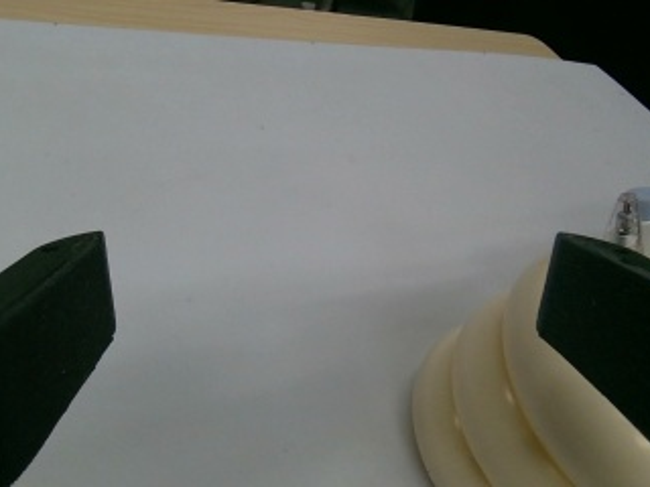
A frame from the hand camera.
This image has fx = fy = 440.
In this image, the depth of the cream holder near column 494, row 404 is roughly 15 centimetres.
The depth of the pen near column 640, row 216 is 14 centimetres.
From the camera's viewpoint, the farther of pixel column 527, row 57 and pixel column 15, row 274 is pixel column 527, row 57.
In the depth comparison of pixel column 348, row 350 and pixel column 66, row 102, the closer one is pixel column 348, row 350.
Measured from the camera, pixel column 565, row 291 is 9 centimetres away.
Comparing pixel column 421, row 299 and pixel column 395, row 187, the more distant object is pixel column 395, row 187.
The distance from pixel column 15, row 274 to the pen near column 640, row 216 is 16 centimetres.
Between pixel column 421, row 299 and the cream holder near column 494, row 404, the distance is 10 centimetres.
